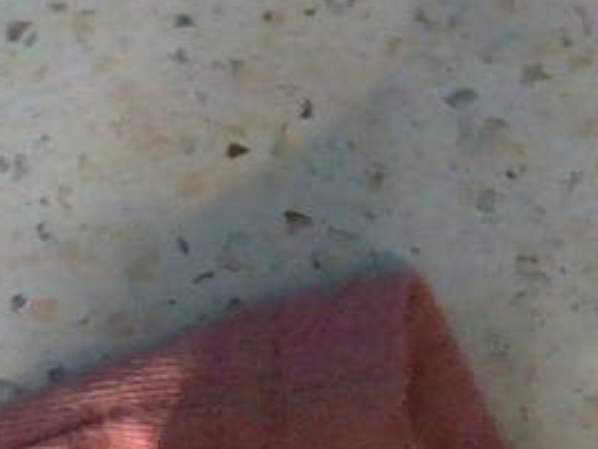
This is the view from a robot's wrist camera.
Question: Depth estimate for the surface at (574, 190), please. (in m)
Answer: 0.098

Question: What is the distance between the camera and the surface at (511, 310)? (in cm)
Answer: 9.9

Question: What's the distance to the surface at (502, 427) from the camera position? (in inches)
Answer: 3.9

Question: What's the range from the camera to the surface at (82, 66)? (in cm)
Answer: 9.4

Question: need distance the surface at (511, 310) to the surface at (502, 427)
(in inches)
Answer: 0.5

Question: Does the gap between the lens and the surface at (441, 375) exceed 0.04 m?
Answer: Yes.

